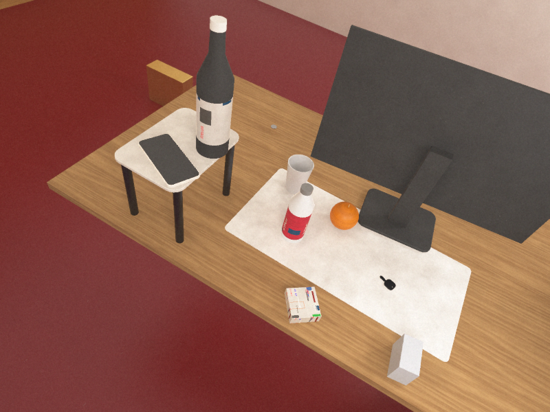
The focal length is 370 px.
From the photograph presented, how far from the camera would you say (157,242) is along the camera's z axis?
94.2 centimetres

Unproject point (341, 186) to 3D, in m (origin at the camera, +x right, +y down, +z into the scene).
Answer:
(0.210, -0.062, 1.185)

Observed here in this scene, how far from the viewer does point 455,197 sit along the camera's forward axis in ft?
3.248

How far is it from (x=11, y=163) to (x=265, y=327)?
1.728 m

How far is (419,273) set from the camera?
100.9cm

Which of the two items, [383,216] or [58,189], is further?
[383,216]

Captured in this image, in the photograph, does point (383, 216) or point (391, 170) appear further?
point (383, 216)

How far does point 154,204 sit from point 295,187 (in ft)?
1.309

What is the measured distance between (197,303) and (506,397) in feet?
4.246

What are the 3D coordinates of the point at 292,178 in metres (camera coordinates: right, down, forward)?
(0.050, -0.078, 1.076)

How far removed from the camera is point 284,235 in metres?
0.997

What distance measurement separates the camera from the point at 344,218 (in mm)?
1013

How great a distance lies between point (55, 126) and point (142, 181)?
5.731 ft

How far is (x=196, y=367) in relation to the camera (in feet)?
5.224

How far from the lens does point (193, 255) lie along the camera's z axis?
3.065 feet

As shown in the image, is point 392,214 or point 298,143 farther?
point 298,143

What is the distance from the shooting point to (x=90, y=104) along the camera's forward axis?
260.6cm
